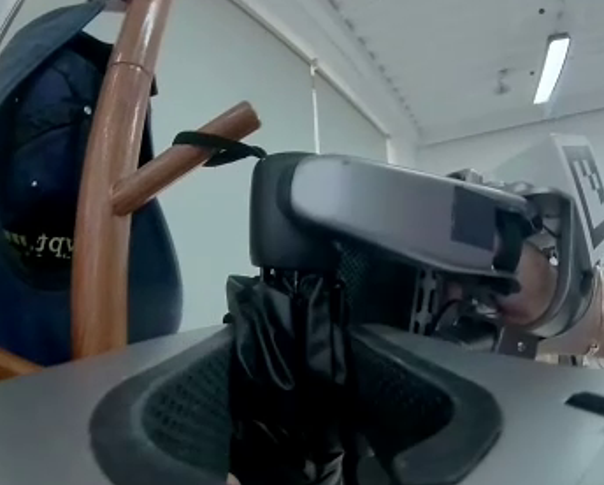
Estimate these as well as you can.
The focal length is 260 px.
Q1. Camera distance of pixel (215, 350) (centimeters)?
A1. 8.4

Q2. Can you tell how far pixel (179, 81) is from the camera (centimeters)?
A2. 100.1

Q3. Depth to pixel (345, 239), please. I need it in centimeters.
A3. 8.5

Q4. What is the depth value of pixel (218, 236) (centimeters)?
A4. 120.4

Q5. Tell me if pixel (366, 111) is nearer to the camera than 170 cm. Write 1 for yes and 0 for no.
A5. 0

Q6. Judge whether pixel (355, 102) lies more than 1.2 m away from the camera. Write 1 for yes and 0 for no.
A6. 1

